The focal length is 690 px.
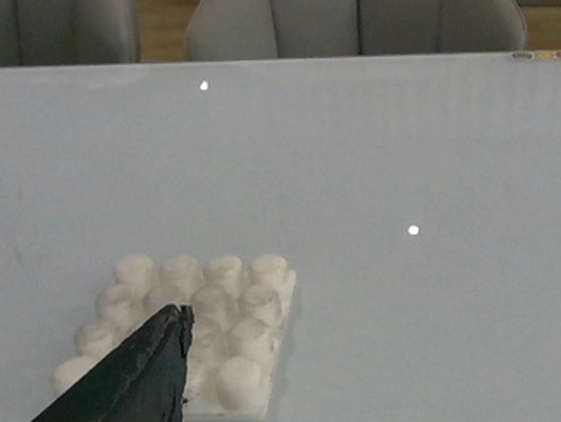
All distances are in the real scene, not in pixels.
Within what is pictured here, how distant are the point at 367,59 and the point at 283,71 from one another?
107 mm

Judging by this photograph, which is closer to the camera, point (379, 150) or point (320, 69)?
point (379, 150)

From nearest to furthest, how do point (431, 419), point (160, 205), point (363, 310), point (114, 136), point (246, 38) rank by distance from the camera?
point (431, 419) < point (363, 310) < point (160, 205) < point (114, 136) < point (246, 38)

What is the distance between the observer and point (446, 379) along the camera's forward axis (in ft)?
1.393

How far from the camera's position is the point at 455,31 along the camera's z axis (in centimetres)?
93.9

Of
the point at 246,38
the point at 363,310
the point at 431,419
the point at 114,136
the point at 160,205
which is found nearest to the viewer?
the point at 431,419

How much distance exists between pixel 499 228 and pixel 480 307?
0.319 feet

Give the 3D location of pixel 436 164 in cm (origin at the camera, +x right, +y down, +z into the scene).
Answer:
(14.7, -4.4, 63.4)

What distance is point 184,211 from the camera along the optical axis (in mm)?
610

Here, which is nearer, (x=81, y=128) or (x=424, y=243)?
(x=424, y=243)

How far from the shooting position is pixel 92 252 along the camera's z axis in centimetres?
56.9

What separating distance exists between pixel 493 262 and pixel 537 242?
4.6 centimetres

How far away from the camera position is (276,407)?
42.3cm

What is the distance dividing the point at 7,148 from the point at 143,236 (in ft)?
0.802

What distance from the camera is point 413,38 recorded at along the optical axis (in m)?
0.980

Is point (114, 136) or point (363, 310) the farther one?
point (114, 136)

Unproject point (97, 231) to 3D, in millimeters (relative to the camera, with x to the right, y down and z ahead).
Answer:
(-148, 16, 593)

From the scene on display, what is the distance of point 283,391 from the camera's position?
432 millimetres

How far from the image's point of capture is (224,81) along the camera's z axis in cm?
83.3

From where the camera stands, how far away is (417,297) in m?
0.489

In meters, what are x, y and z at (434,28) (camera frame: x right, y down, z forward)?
(0.223, -0.266, 0.965)

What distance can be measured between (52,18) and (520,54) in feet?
2.236

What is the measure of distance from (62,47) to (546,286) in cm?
82.9
